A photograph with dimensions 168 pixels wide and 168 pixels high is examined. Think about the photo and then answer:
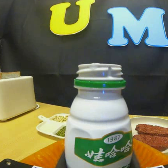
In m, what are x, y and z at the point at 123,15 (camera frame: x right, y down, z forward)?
(0.211, -0.455, 0.616)

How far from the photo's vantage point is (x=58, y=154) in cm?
10.0

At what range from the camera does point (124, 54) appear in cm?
63.9

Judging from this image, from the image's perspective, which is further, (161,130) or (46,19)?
(46,19)

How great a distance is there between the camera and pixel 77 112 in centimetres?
8.8

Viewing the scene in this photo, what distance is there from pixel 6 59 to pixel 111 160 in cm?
120.2

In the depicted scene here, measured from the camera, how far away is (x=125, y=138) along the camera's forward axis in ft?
0.271

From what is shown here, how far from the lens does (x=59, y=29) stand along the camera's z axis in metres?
0.790

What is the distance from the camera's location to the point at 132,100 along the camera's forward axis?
2.108 feet

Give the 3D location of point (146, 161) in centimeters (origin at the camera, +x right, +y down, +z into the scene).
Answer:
(4.9, 7.3, 7.7)

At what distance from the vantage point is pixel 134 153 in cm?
9.4

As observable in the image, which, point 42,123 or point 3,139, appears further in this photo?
point 42,123

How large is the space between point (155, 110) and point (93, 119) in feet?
2.142

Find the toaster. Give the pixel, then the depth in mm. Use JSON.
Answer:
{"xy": [8, 97], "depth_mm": 451}

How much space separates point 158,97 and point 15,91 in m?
0.685

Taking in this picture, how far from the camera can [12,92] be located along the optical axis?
0.470 metres

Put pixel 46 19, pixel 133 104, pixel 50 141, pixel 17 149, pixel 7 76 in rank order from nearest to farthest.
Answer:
pixel 17 149 → pixel 50 141 → pixel 7 76 → pixel 133 104 → pixel 46 19

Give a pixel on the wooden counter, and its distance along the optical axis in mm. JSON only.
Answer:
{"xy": [10, 138], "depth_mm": 295}

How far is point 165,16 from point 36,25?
0.907 metres
